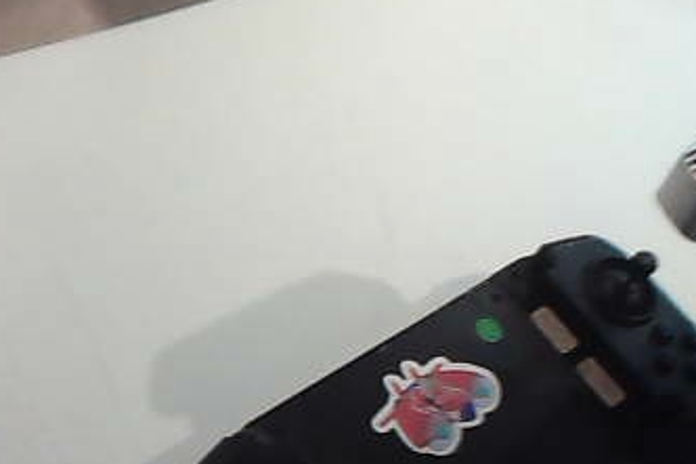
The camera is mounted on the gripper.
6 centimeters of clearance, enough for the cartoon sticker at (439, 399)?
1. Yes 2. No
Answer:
1.
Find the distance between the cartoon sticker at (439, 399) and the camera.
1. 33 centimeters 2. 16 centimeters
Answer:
1.
